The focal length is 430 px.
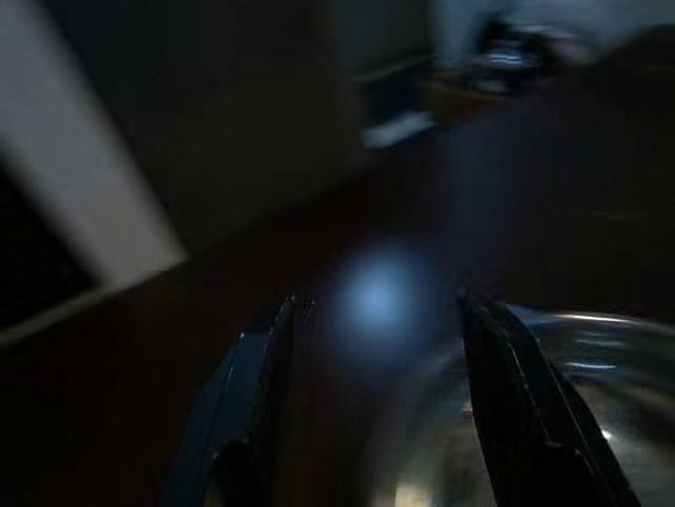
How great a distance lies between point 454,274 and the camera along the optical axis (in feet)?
1.095

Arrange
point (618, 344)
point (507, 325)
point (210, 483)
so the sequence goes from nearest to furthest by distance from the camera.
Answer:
point (210, 483), point (507, 325), point (618, 344)

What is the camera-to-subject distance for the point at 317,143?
0.937 meters

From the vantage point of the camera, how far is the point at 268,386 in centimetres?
7.9

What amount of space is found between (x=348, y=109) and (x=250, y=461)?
933 millimetres

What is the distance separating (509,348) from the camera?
3.23 inches

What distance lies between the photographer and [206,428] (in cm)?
7.0

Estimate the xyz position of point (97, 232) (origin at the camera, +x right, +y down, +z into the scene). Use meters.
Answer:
(-0.466, -0.037, 0.824)

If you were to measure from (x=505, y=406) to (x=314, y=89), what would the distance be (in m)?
0.887

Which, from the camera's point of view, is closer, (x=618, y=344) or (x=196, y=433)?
(x=196, y=433)

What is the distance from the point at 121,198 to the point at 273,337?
0.837 metres

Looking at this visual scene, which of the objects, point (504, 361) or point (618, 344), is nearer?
point (504, 361)

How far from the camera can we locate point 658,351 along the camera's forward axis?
0.692 ft

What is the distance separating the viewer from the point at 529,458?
0.072 meters

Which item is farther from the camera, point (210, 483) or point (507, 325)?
point (507, 325)

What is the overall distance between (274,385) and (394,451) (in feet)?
0.506

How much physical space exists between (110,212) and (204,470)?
86.5 centimetres

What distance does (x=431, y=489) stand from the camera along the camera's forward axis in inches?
7.67

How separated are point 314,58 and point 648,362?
0.813m

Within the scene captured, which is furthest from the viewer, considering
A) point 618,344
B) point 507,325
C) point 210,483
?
point 618,344

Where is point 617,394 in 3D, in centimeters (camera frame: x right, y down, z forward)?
(13.3, 6.8, 20.4)

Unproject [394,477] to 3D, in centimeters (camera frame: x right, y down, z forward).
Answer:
(2.6, 10.7, 20.2)

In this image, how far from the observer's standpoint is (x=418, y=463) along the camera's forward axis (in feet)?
0.674
